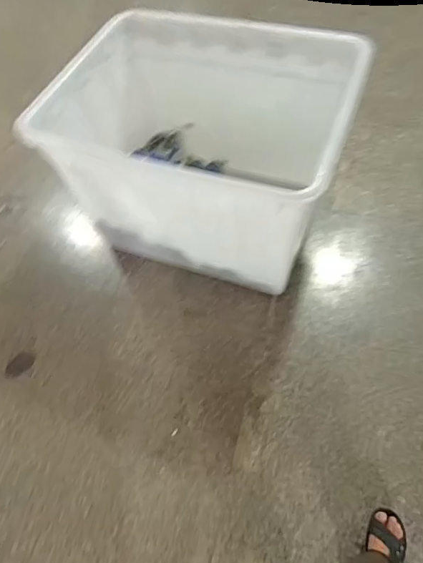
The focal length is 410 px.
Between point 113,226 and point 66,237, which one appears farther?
point 66,237

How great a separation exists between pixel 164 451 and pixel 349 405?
0.631m

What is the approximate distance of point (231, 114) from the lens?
1.742 m

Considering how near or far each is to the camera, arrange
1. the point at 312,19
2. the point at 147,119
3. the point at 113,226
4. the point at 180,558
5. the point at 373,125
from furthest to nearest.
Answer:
the point at 312,19 → the point at 373,125 → the point at 147,119 → the point at 113,226 → the point at 180,558

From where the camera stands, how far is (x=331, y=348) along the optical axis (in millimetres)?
1488

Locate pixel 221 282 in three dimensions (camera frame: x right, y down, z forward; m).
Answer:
(0.040, 0.006, 1.674)

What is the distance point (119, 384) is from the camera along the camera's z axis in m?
1.495

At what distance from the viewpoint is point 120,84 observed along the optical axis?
5.427 ft

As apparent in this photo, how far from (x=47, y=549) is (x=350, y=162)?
6.512ft

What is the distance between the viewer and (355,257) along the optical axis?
1.649 m

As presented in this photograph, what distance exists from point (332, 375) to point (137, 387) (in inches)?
26.93

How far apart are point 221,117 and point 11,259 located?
45.04 inches

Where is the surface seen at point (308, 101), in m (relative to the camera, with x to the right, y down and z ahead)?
(0.371, -0.686, 1.573)

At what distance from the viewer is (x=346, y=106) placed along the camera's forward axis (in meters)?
1.150

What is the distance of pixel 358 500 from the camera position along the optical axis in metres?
1.266

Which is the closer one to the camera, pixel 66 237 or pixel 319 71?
pixel 319 71

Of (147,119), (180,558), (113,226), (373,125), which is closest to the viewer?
(180,558)

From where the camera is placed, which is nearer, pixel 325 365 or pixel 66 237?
pixel 325 365

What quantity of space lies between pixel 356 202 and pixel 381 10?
129.7cm

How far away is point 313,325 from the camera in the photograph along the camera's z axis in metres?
1.543

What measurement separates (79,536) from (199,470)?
16.11 inches

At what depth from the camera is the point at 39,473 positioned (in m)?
1.387

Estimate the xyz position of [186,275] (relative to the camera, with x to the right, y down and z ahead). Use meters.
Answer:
(-0.104, -0.027, 1.712)
